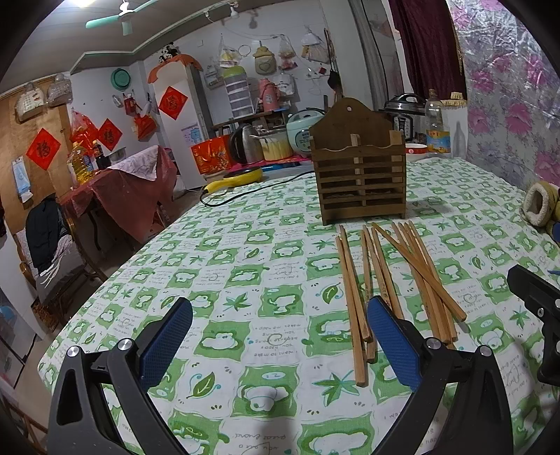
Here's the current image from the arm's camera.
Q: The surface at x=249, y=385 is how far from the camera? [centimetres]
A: Approx. 12.9 centimetres.
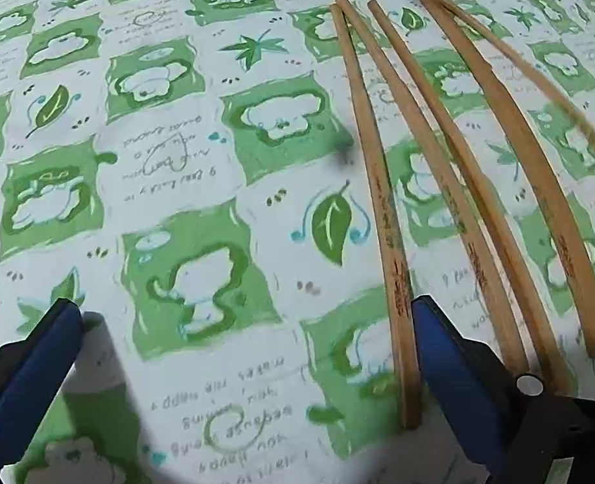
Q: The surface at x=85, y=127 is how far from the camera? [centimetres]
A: Approx. 14.1 centimetres.
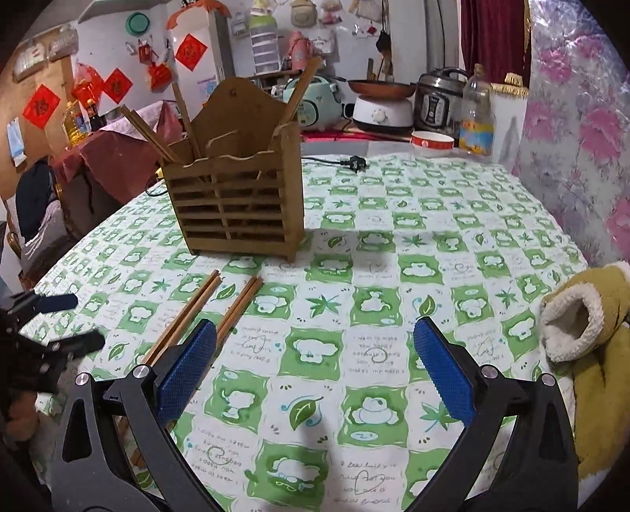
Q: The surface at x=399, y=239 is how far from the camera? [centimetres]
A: Approx. 27.1 centimetres.
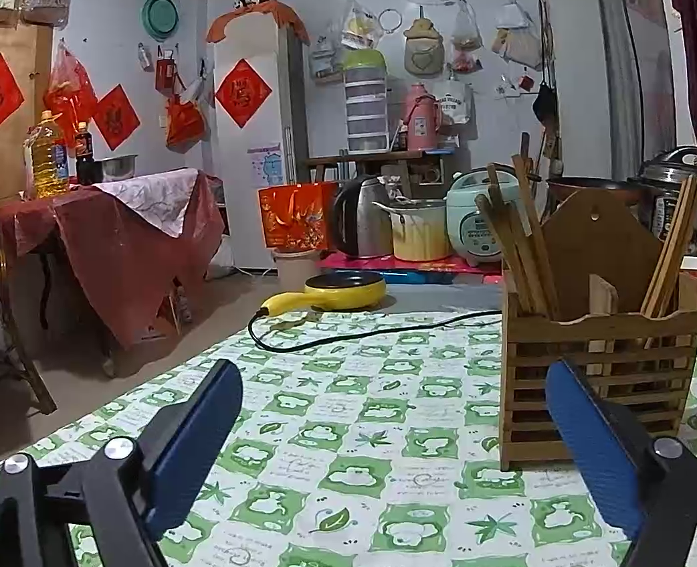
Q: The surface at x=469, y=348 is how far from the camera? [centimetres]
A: Approx. 49.2 centimetres.
